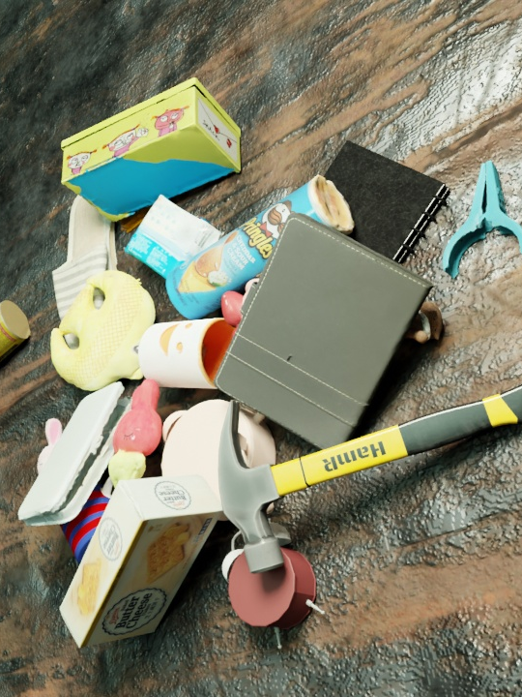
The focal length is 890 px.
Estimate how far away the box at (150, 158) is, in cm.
118.7
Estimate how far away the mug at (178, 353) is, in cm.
106.6
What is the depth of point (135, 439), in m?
1.04
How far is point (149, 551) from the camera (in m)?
0.93
